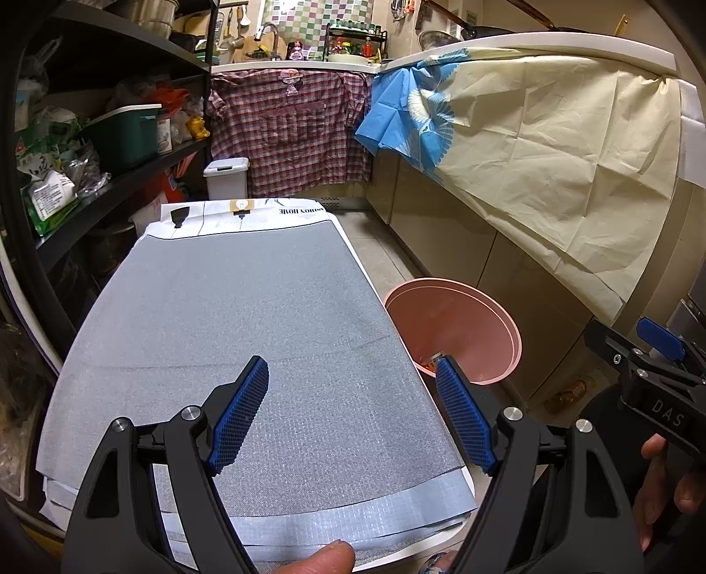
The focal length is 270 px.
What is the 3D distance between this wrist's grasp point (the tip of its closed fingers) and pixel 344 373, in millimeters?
160

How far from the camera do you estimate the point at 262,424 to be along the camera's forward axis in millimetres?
220

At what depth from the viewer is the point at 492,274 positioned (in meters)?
0.575

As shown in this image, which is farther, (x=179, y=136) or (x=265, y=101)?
(x=265, y=101)

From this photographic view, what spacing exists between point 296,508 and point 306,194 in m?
1.390

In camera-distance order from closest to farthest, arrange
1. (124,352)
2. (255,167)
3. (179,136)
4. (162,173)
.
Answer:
(124,352) < (162,173) < (179,136) < (255,167)

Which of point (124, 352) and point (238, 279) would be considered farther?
point (238, 279)

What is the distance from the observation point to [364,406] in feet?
0.814

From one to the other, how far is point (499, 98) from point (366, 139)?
0.644 m

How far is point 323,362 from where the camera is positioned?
28.9 centimetres

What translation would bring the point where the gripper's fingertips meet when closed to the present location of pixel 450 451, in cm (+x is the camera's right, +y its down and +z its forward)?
(8.6, 11.0, 6.7)

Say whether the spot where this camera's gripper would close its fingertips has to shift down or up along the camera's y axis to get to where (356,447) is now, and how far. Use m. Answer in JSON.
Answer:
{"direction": "down", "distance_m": 0.108}

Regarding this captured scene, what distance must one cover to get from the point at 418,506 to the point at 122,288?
49.7cm

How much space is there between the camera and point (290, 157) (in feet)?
3.905

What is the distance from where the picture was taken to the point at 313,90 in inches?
40.18

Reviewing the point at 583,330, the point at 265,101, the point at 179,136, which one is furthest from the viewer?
the point at 265,101

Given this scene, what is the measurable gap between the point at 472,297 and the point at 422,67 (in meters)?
0.750

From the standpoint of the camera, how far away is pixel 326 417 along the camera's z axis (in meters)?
0.235

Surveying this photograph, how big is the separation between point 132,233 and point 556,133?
96.0cm

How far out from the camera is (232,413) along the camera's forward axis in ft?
0.249

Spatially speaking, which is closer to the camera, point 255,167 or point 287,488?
point 287,488

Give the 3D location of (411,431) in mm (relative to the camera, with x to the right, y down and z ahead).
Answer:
(54, 132, 221)

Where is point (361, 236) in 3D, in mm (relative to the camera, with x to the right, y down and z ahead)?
(36, -244, 1272)

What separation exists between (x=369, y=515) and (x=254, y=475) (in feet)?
0.330

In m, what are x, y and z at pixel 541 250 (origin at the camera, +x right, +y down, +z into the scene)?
(0.309, -0.061, 0.367)

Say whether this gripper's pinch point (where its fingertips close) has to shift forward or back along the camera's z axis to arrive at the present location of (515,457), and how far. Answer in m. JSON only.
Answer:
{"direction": "back", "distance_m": 0.079}

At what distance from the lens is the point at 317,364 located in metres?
0.286
